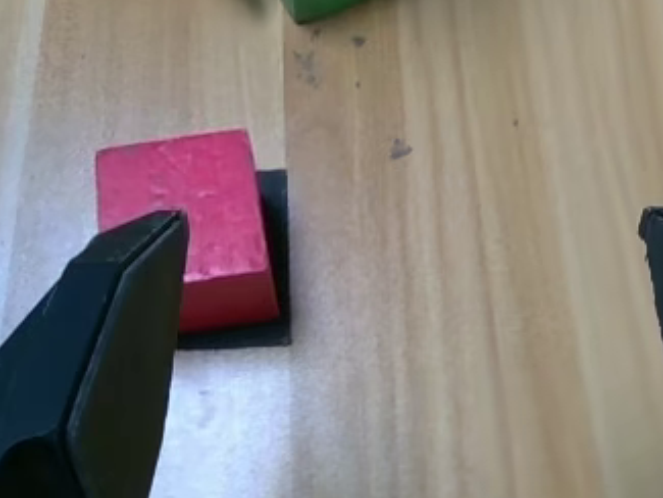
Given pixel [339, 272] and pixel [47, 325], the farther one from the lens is pixel [339, 272].
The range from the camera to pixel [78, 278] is 4.0 in.
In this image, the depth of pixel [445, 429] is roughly 8.3 in.
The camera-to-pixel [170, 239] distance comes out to 4.7 in.
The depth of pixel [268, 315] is 8.6 in.
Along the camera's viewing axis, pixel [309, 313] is 8.8 in out.
